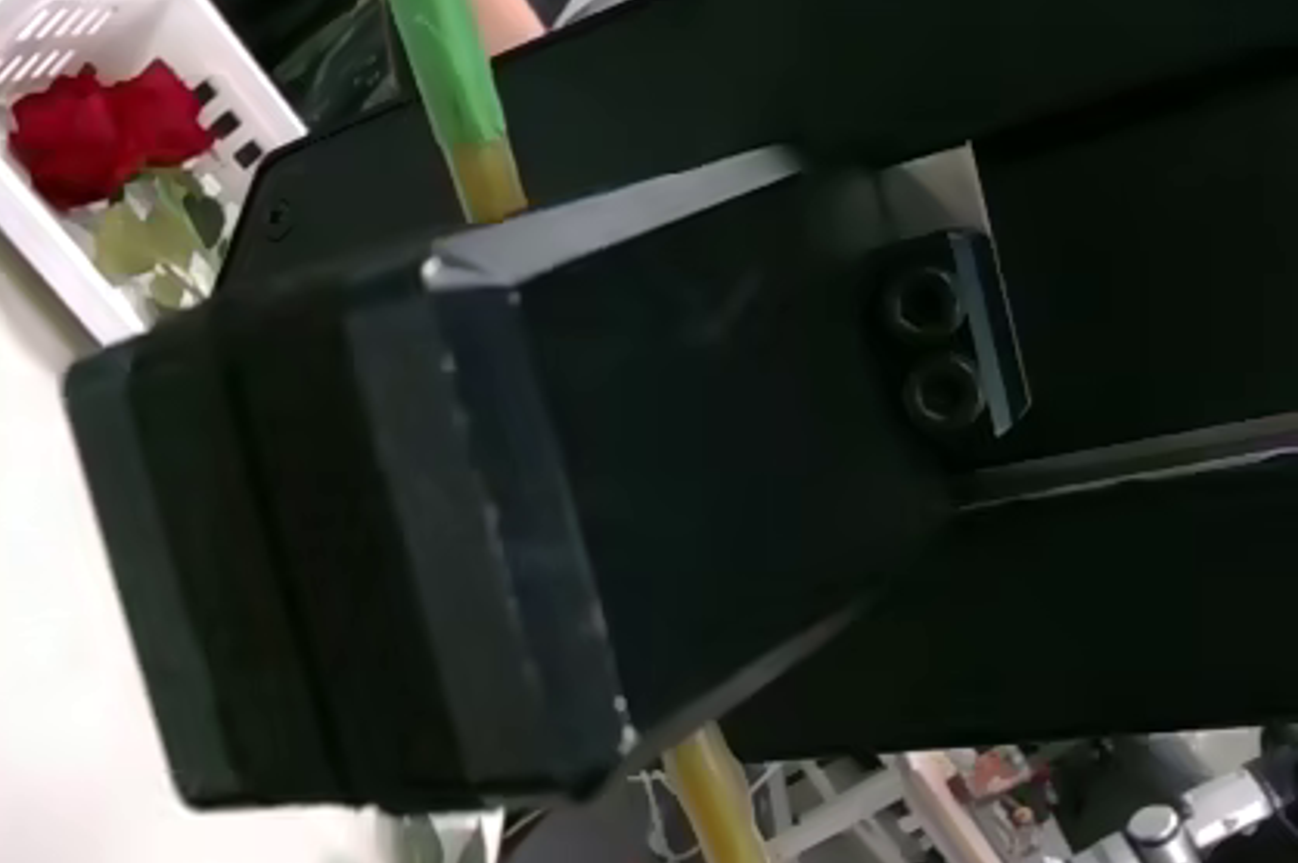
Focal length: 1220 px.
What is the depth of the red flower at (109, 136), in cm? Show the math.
Real size ≈ 6.6 cm
Opposite edges: (79, 73), (130, 180)
Apparent size = √((130 - 79)² + (180 - 73)²) = 119 px
Distance from the camera = focal length · real size / apparent size = 1220 · 6.6 / 119 = 67.7 cm
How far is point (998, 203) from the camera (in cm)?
9.1
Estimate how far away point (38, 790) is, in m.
0.454
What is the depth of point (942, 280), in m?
0.084
